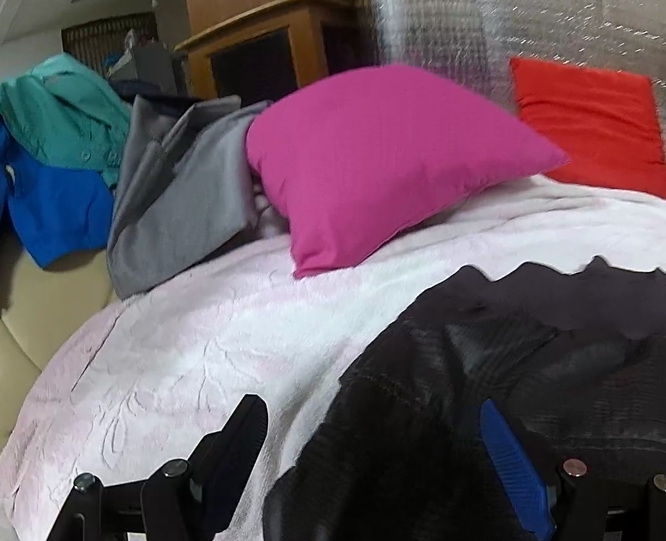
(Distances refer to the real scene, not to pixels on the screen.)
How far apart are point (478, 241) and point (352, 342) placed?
0.21 m

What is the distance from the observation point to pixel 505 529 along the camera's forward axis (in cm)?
9.8

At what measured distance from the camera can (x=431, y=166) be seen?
1.211 ft

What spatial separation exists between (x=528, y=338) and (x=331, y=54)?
0.85 metres

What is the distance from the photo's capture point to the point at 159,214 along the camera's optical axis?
0.50 m

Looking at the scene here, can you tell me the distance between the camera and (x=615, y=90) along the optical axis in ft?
1.71

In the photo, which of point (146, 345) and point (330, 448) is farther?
point (146, 345)

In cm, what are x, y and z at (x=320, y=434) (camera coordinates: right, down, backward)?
(-0.7, 7.9, -15.2)

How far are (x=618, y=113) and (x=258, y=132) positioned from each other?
0.77 meters

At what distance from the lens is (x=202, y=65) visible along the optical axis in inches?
31.28

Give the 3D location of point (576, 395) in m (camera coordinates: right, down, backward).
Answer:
(0.132, 0.065, -0.141)

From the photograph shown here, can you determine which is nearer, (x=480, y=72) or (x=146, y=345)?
(x=146, y=345)

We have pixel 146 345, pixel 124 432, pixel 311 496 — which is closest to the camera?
pixel 311 496

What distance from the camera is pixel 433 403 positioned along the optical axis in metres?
0.16

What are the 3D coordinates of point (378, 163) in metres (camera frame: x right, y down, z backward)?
(0.051, -0.125, -0.381)

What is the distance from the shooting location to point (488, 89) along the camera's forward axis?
30.05 inches

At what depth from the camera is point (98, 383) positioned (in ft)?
1.05

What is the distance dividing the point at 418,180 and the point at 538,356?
0.25 m

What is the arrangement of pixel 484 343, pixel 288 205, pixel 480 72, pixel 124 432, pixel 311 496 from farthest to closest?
pixel 480 72 > pixel 288 205 > pixel 124 432 > pixel 484 343 > pixel 311 496

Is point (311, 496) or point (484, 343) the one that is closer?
point (311, 496)

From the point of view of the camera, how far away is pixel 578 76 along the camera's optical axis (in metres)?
0.57

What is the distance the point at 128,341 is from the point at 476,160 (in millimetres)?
487

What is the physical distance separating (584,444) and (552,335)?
0.281ft
